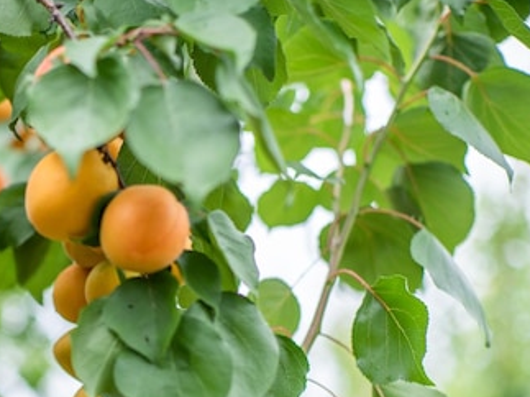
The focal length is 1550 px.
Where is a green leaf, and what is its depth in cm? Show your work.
Position in the image: (184, 136)
Edges: (143, 89), (225, 179)
Apparent size = √((225 - 143)² + (179 - 89)²) = 122 px
Real size ≈ 5.4 cm
Distance from the camera = focal length · real size / apparent size = 1550 · 5.4 / 122 = 68.6 cm
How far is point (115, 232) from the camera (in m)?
0.734
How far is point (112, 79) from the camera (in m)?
0.696
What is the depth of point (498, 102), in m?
1.031
